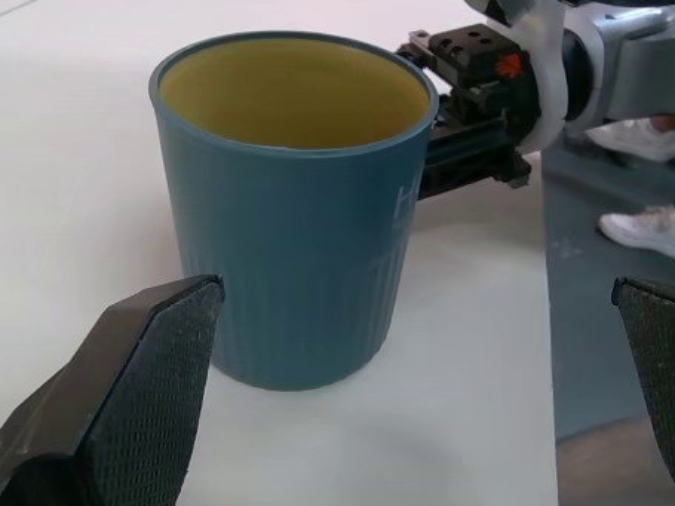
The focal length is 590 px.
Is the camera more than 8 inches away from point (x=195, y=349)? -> Nope.
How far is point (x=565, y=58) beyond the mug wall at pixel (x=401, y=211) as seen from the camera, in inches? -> Approximately 3 inches.
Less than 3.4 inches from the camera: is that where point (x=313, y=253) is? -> Nope.
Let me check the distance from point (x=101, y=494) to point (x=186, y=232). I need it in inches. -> Approximately 5 inches.
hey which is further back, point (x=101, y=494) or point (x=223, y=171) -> Point (x=223, y=171).
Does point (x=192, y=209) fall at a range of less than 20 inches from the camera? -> Yep.
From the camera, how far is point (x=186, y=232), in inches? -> Approximately 7 inches.
